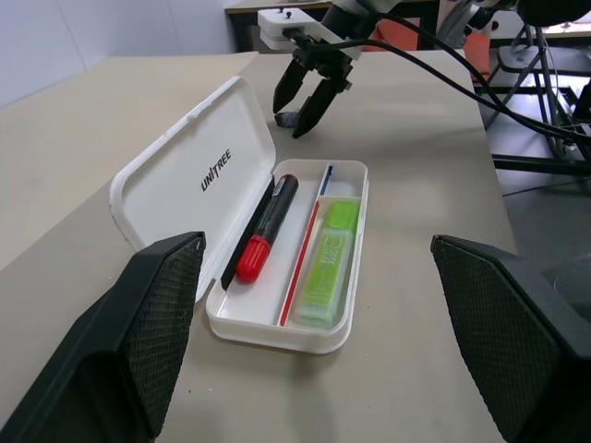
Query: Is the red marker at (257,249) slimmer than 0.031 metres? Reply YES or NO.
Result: YES
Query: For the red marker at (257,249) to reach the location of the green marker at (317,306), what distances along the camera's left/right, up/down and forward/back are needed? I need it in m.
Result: right by 0.041; down by 0.034; back by 0.032
